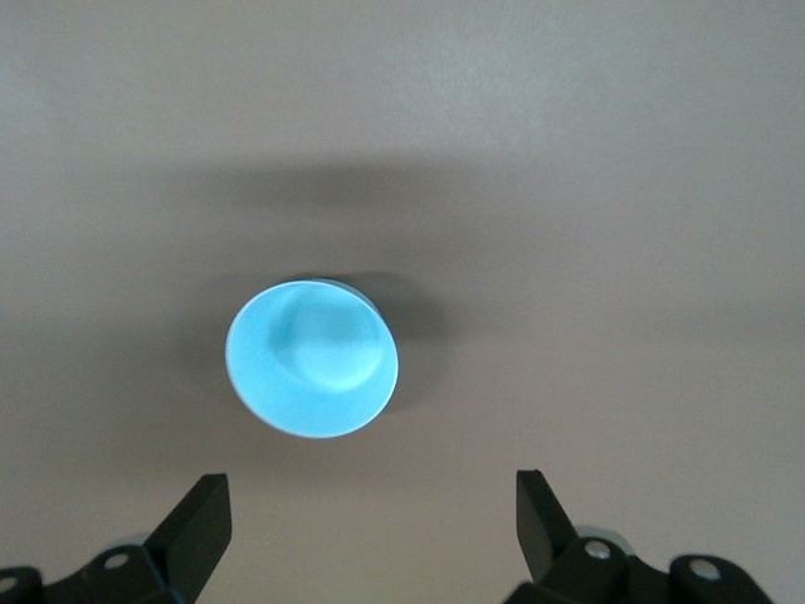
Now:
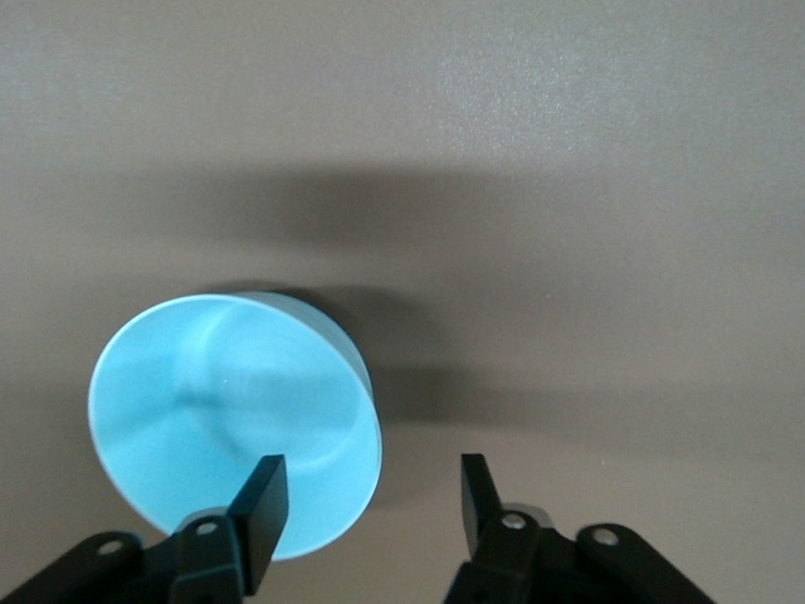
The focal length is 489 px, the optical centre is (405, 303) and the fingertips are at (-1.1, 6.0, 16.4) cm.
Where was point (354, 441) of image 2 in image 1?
[379, 366]
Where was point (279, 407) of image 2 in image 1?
[332, 347]
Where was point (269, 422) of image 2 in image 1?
[326, 358]
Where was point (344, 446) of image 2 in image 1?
[373, 369]
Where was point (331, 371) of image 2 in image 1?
[363, 322]
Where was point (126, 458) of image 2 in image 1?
[249, 389]
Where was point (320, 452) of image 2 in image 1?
[358, 375]
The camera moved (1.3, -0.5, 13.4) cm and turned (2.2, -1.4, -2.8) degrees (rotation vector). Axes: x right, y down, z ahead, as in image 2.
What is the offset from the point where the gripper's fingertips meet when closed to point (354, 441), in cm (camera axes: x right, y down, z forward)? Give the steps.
Same point in image 1: (379, 366)
Lens distortion: small
With the camera's turn undone = (379, 366) rotated by (-2.2, 1.4, 2.8) degrees = (387, 384)
Shift in y = 384 − 441 = -57 px
Pixels from centre = 384 − 303 = 81 px
Depth = (focal length × move down − pixels from centre × move ahead) ÷ shift = (489 × (-0.5) − 81 × 13.4) ÷ (-57) = (-244.5 − 1085.4) ÷ (-57) = -1329.9 ÷ (-57) = 23.3 cm
Right of the camera = (x − centre x) × depth ÷ focal length = (354 − 405) × 23.3 ÷ 489 = -2.4 cm
Down from the camera = (y − centre y) × depth ÷ focal length = (441 − 303) × 23.3 ÷ 489 = 6.6 cm
Offset = (right, down, depth) − fingertips = (-2.4, 6.6, 23.3) − (-1.1, 6.0, 16.4) = (-1.3, 0.6, 6.9) cm
Would closing now pinch that exact spot? no
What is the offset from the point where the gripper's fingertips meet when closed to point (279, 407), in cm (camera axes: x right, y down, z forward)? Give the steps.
Same point in image 1: (332, 347)
Lens distortion: small
With the camera's turn undone = (332, 347) rotated by (-2.2, 1.4, 2.8) degrees = (341, 362)
Shift in x = 341 − 279 = 62 px
Pixels from centre = 341 − 405 = -64 px
Depth = (focal length × move right − pixels from centre × move ahead) ÷ shift = (489 × 1.3 − (-64) × 13.4) ÷ 62 = (635.7 − (-857.6)) ÷ 62 = 1493.3 ÷ 62 = 24.1 cm
Right of the camera = (x − centre x) × depth ÷ focal length = (279 − 405) × 24.1 ÷ 489 = -6.2 cm
Down from the camera = (y − centre y) × depth ÷ focal length = (407 − 303) × 24.1 ÷ 489 = 5.1 cm
Offset = (right, down, depth) − fingertips = (-6.2, 5.1, 24.1) − (-1.1, 6.0, 16.4) = (-5.1, -0.9, 7.7) cm
Would closing now pinch that exact spot? no
